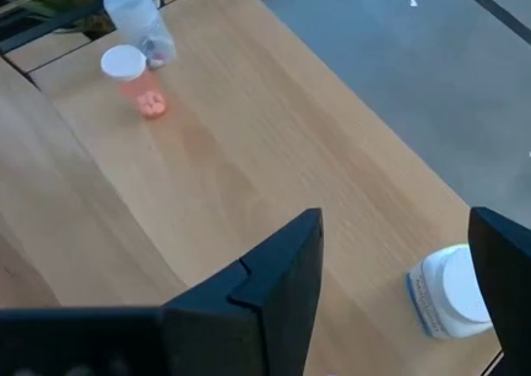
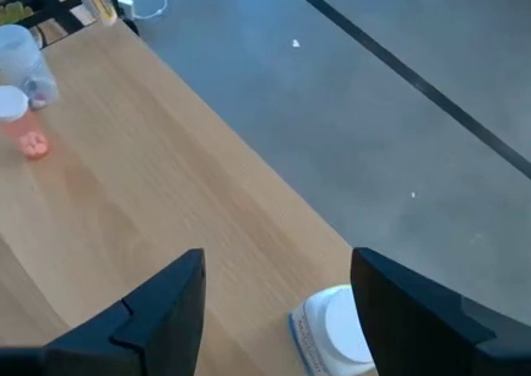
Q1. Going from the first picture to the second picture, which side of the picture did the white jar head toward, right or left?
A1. Left.

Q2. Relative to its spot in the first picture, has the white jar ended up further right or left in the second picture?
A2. Left.

